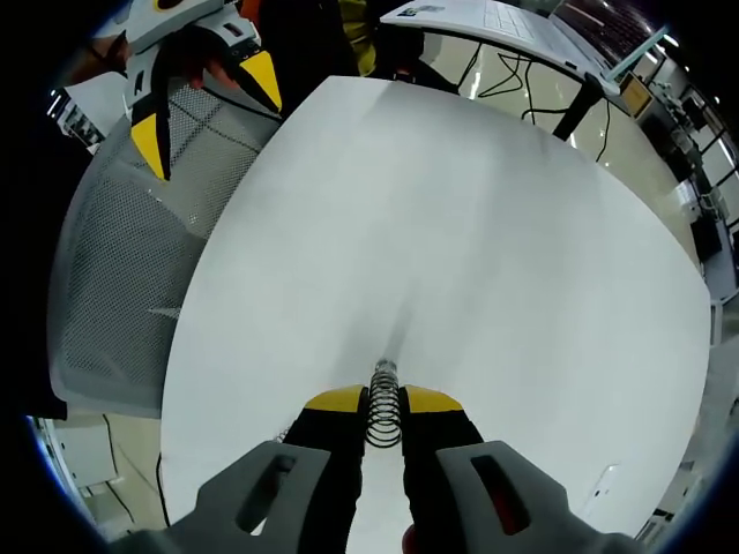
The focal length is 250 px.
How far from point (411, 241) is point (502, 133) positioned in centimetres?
21.2

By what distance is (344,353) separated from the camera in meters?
0.191

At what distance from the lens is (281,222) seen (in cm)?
22.2

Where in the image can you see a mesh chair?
(127, 266)

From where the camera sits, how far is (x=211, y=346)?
0.193 metres

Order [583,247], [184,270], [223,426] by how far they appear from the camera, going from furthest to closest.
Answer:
[184,270]
[583,247]
[223,426]

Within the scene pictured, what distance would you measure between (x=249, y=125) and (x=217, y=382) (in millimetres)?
305

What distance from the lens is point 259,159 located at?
0.808 ft

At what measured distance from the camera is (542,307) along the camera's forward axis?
7.66 inches

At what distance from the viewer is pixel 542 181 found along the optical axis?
230 millimetres

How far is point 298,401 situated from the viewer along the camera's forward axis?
0.181 metres

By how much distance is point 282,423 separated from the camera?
17.6 cm

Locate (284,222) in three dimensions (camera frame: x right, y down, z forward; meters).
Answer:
(-0.092, -0.058, 0.222)

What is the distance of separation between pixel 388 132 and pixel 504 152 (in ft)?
0.466

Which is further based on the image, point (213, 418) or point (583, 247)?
point (583, 247)

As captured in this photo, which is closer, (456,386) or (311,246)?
(456,386)

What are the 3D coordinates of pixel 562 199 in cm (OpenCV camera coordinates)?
(22.4, -10.1, 22.4)

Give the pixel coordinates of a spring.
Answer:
(382, 406)

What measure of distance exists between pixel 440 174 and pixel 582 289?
0.199 meters
